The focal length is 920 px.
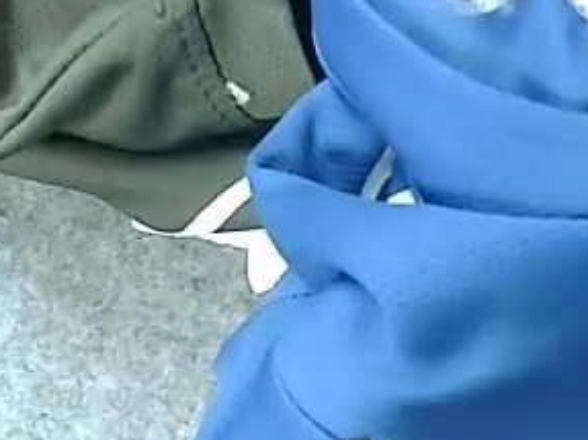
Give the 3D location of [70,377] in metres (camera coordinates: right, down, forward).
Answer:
(-0.057, 0.041, 0.247)

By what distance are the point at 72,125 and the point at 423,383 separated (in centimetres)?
9.5

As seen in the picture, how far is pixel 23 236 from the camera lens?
0.817 feet

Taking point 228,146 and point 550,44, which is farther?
point 228,146

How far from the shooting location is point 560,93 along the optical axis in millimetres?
127

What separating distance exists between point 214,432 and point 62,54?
7.2 centimetres

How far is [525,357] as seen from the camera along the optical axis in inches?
4.81

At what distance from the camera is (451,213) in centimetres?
12.4

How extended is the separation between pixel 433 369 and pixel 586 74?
4.7 cm

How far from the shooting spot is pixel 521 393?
125mm

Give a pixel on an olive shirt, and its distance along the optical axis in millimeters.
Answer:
(23, 1), 191 millimeters

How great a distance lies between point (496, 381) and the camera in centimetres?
12.4

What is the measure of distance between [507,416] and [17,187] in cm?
15.9

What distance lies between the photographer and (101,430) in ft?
0.80

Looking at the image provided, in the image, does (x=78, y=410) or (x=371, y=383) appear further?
(x=78, y=410)

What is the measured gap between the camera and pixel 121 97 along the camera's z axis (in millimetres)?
178

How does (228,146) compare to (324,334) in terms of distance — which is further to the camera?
(228,146)

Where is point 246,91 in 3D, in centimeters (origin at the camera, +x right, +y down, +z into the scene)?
(-0.8, -2.4, 17.7)
